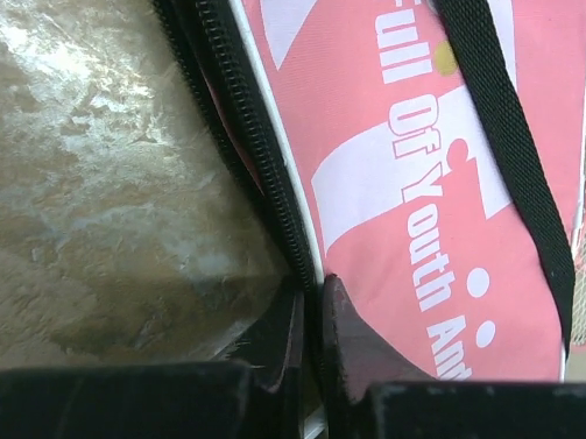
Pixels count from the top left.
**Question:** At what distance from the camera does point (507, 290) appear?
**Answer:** approx. 19.5 centimeters

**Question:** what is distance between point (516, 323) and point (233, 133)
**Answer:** approx. 15.9 centimeters

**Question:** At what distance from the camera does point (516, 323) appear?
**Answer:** approx. 20.3 centimeters

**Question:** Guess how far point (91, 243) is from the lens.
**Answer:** approx. 11.3 centimeters

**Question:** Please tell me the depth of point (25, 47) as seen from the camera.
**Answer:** approx. 9.7 centimeters

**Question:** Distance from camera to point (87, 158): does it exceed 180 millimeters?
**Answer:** no

